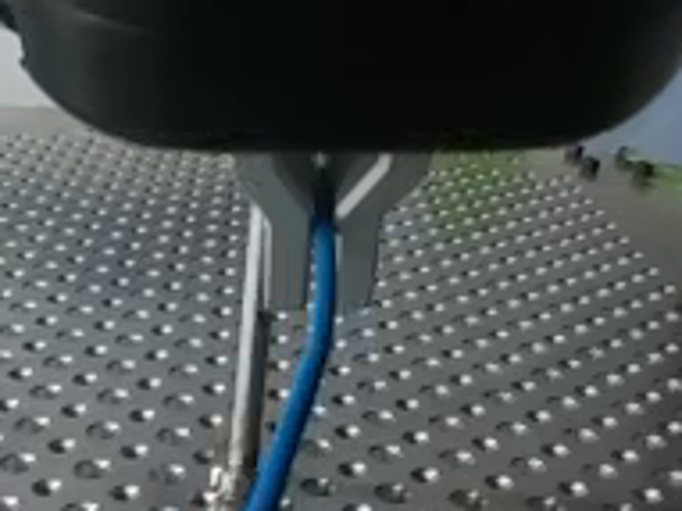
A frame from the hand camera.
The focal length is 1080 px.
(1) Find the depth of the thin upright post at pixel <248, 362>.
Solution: Maybe 27.1 centimeters.
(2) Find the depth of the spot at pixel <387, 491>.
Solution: Maybe 29.5 centimeters.
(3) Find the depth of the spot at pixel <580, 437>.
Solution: Maybe 33.7 centimeters.
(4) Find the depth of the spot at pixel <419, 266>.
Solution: Maybe 45.7 centimeters.
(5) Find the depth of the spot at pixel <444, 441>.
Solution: Maybe 32.0 centimeters.
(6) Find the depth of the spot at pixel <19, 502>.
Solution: Maybe 26.6 centimeters.
